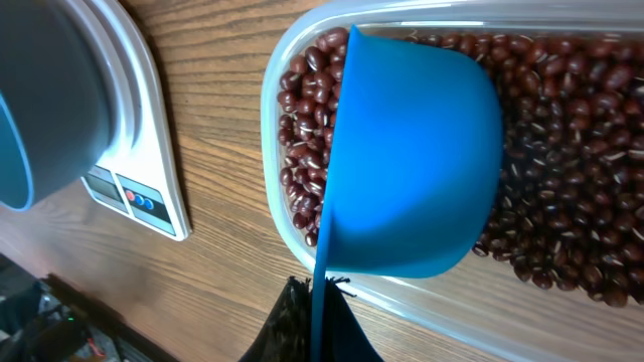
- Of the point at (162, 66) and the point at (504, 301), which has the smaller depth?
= point at (504, 301)
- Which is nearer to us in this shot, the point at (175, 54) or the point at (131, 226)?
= point at (175, 54)
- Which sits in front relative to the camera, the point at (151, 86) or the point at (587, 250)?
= point at (587, 250)
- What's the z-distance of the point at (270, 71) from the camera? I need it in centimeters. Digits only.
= 11.8
